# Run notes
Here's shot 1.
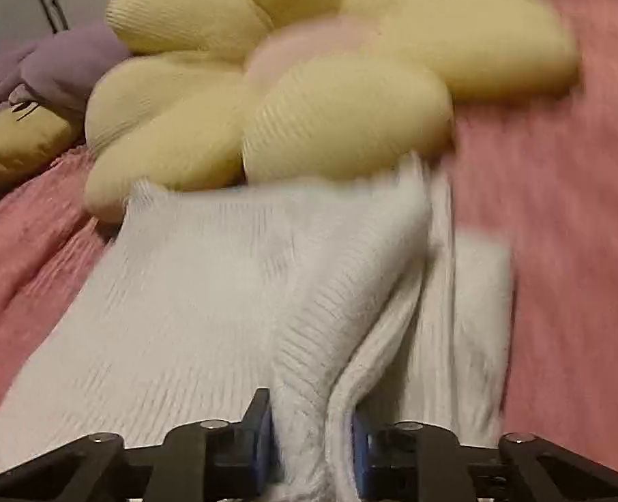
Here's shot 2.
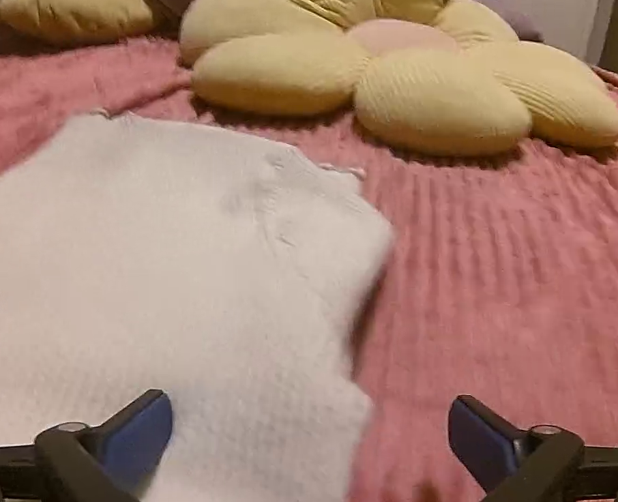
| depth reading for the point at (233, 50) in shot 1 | 21 inches |
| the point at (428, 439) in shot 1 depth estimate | 4 inches |
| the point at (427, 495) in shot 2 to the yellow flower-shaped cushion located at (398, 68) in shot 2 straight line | 14 inches |
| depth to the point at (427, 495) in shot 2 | 6 inches |
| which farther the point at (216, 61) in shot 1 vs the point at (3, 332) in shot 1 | the point at (216, 61) in shot 1 |
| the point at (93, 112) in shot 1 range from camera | 21 inches |
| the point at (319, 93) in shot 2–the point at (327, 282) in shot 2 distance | 11 inches |
